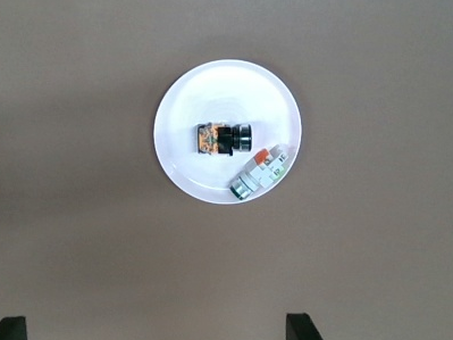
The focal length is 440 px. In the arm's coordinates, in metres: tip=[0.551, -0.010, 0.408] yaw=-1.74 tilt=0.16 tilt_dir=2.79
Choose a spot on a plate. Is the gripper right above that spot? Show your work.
Plate: pixel (234, 92)
Where the gripper would land: (183, 122)
Gap right in the image ≈ 0.065 m
Gap up in the image ≈ 0.037 m
Image right, in the arm's axes = (cos(yaw), sin(yaw)) = (cos(-1.74), sin(-1.74)) = (-0.168, -0.986)
Image up, in the arm's axes = (-sin(yaw), cos(yaw)) = (0.986, -0.168)
Move = gap right × image right + gap up × image up = 0.065 × (-0.168, -0.986) + 0.037 × (0.986, -0.168) = (0.026, -0.070) m
Goal = tip + move = (0.551, -0.010) + (0.026, -0.070) = (0.577, -0.080) m
Distance to move = √(0.026² + (-0.070)²) = 0.075 m
Lined up (within 0.02 m)? 0.075 ≥ 0.02, so no
